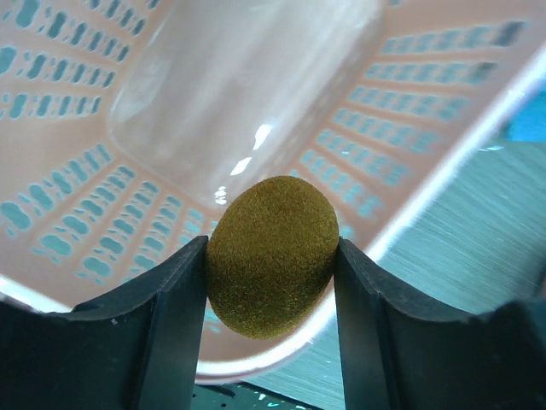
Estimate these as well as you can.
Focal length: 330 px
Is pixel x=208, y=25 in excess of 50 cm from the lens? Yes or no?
No.
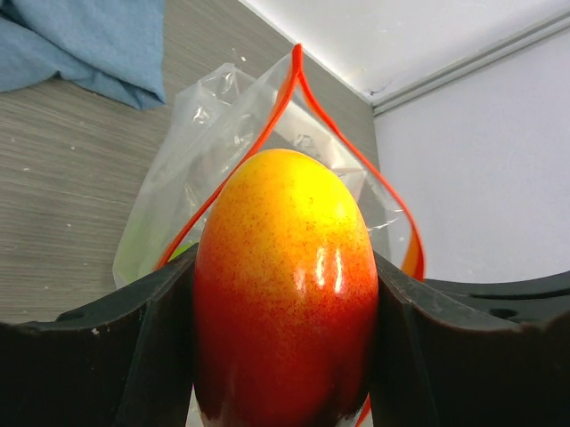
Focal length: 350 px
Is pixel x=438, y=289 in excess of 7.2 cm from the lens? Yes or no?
Yes.
